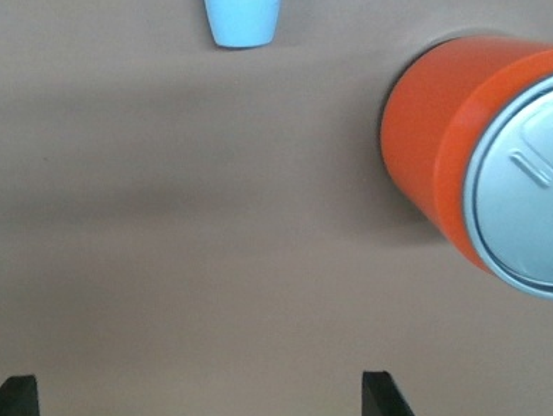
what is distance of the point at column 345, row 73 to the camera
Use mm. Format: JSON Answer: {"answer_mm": 544}
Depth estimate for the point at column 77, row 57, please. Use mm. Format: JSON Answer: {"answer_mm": 522}
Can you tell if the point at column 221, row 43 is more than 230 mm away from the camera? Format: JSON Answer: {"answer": true}
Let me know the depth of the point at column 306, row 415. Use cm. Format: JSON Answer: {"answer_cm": 68.6}
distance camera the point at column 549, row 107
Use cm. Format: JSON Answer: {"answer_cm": 35.9}
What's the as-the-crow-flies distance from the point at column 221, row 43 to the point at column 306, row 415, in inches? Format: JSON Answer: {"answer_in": 17.9}
